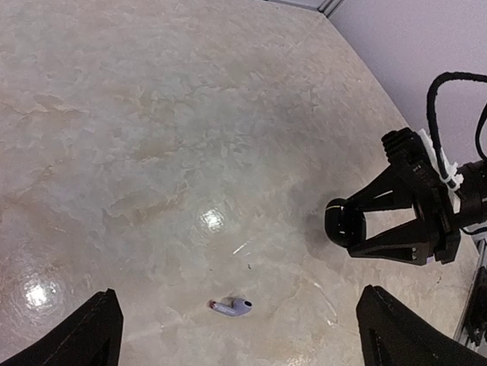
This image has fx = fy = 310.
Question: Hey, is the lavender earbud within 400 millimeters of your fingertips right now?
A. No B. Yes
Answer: B

